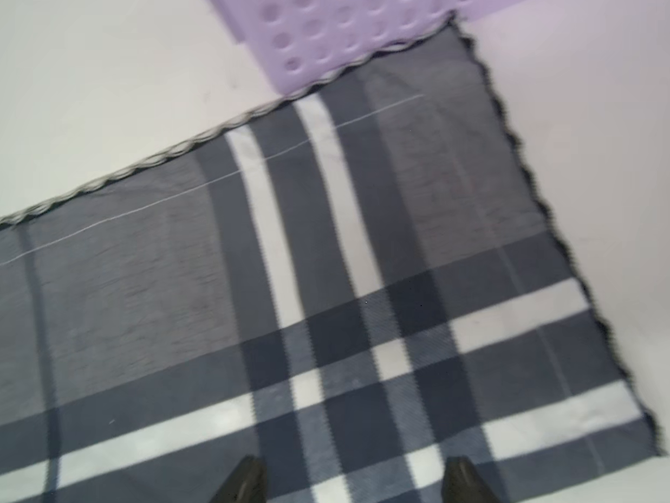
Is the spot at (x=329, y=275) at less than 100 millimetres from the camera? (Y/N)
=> N
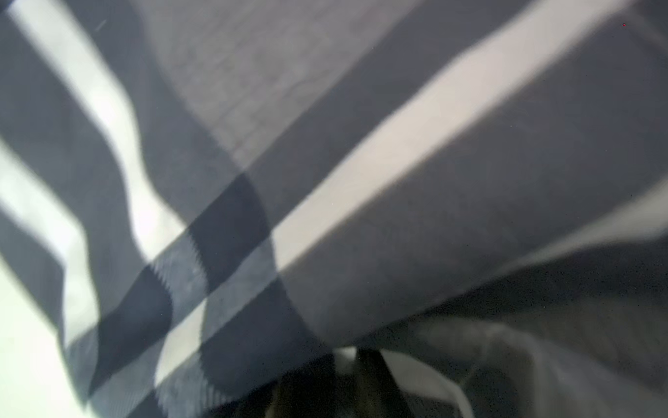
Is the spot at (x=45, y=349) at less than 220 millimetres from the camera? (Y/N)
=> Y
